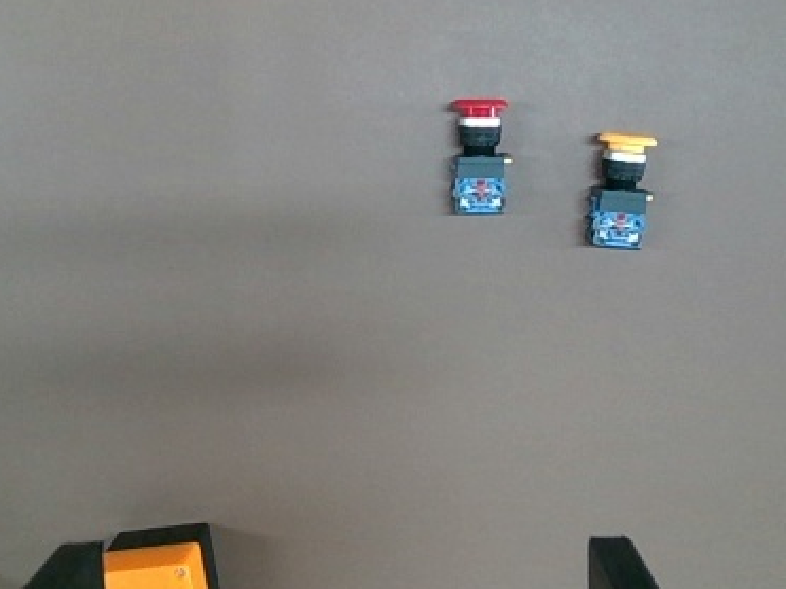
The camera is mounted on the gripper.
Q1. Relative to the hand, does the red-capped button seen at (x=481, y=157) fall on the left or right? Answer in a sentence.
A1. Relative to my fingers, the red-capped button seen at (x=481, y=157) is on my right.

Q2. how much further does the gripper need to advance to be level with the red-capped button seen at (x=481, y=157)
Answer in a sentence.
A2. Projected onto the approach axis, the distance from the fingertips to the red-capped button seen at (x=481, y=157) comes to 0.40 metres.

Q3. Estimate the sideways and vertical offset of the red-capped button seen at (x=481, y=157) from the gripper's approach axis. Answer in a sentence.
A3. In the gripper's own frame, pointing the fingers straight at the red-capped button seen at (x=481, y=157) calls for a shift of 0.07 metres to the right and 0.08 metres up.

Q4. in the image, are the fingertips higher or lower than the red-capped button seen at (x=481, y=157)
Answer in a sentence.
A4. In the image, the fingertips appear lower than the red-capped button seen at (x=481, y=157).

